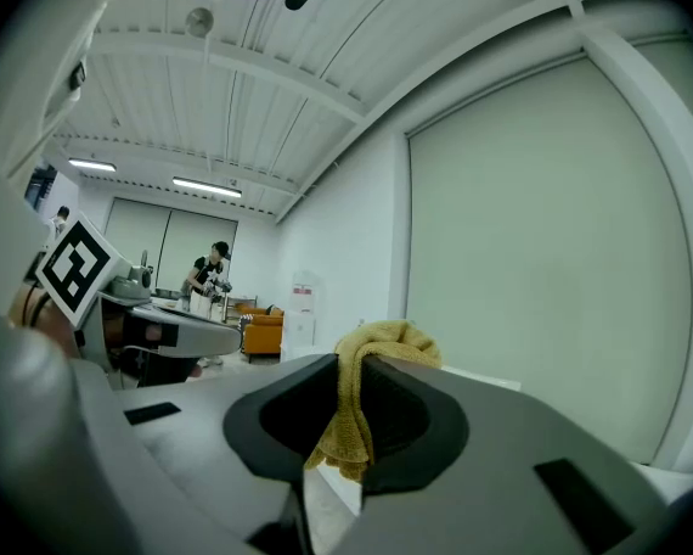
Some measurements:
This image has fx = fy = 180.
How far off is the spot at pixel x=348, y=374 from whoever took this picture? Tell me briefly.
Around 10.5 cm.

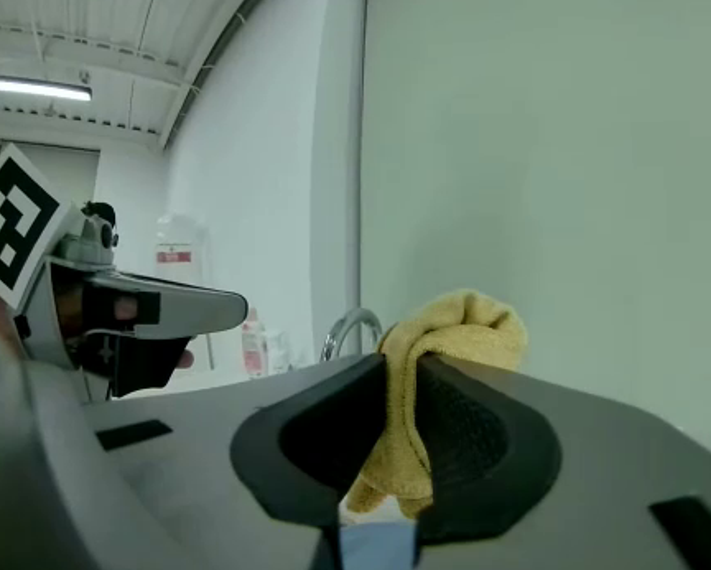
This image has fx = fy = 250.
How far off is the spot at pixel x=445, y=198 from whoever took this picture? Tell me briefly.
Around 51.8 cm.

